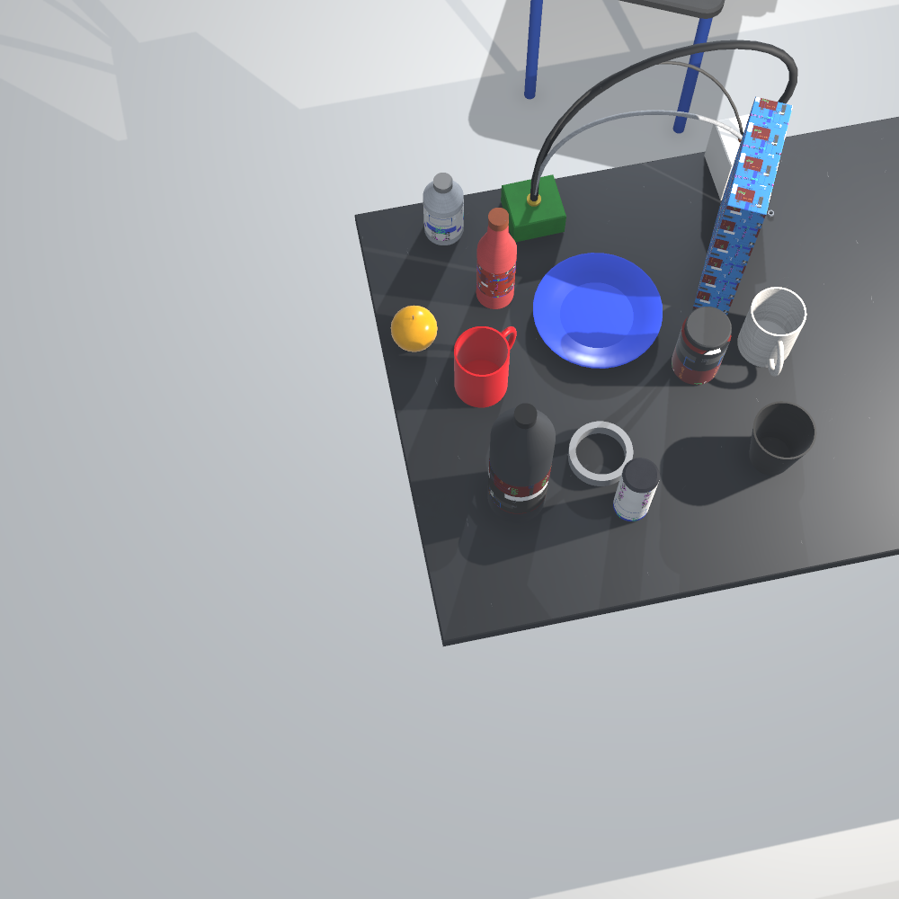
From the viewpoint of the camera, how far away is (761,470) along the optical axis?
209.4 cm

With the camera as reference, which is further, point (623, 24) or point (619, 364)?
point (623, 24)

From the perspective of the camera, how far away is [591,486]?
2096 mm

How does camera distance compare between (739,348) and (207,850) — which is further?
(207,850)

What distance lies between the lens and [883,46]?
353.0 centimetres

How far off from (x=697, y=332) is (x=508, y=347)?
27.7 cm

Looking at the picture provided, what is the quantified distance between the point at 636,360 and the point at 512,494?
35.3 cm

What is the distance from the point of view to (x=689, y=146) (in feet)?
11.239

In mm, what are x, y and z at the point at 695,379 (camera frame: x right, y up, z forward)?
(377, 107, 2133)

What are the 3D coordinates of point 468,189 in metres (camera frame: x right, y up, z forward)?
(0.047, 0.632, 3.385)

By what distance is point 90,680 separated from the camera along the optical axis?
2947 millimetres

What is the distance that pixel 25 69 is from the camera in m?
3.525

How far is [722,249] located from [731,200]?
4.57 inches

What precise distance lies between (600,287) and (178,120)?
164.7 centimetres

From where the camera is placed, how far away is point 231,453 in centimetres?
313.5

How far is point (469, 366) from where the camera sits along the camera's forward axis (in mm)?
2167

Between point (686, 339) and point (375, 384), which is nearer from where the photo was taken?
point (686, 339)

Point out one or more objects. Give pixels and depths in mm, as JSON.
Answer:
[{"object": "box", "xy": [743, 203], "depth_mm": 1921}, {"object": "bottle", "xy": [443, 210], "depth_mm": 2157}]
